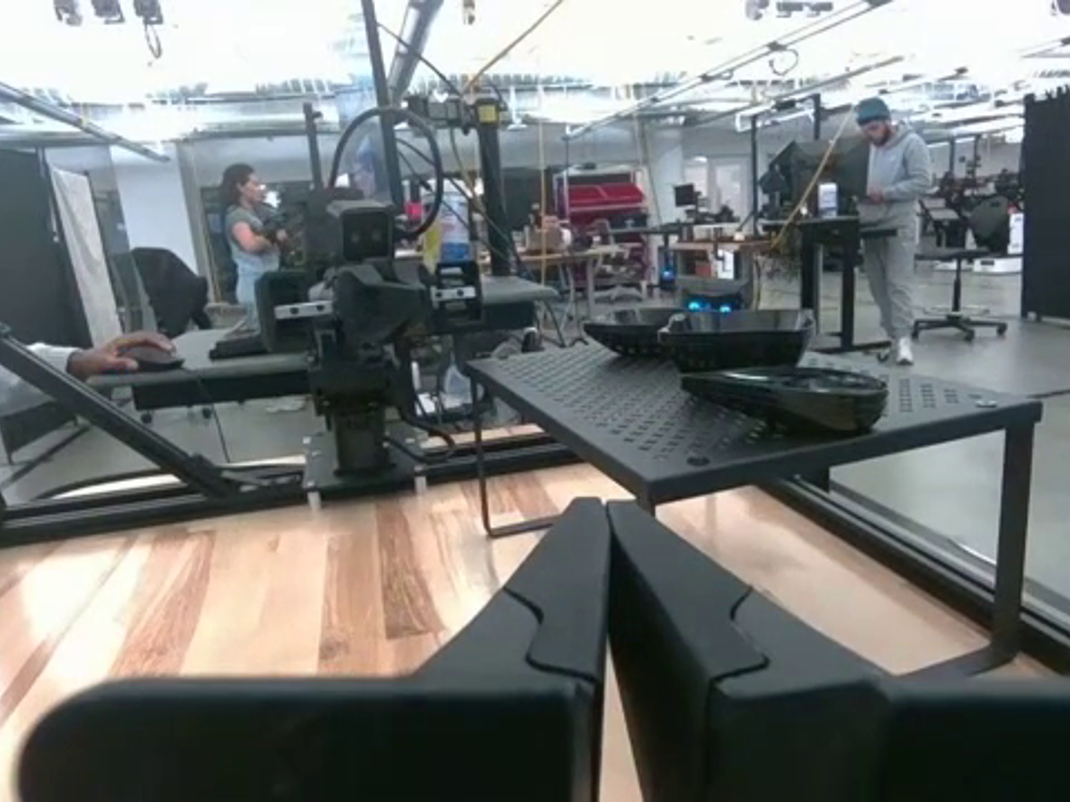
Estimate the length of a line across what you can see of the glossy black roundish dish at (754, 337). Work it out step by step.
Physical size ≈ 8.9 cm
Opposite edges: (663, 343), (810, 337)
Size in the image = √((810 − 663)² + (343 − 337)²) = 147 px
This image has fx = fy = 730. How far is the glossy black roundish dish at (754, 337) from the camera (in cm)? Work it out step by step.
Distance = focal length × physical size ÷ size in the image = 730 × 8.9 ÷ 147 = 44.2 cm
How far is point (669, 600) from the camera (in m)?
0.074
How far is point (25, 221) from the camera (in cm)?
306.1
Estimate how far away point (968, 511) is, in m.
2.495
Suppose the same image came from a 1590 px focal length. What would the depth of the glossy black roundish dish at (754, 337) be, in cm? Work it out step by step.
Distance = focal length × physical size ÷ size in the image = 1590 × 8.9 ÷ 147 = 96.3 cm
